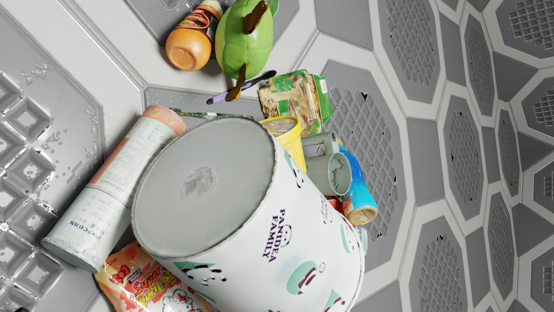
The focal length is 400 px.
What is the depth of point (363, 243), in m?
0.769
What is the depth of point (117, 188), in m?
0.462
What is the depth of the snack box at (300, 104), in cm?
76.4
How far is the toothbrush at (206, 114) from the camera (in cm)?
65.5
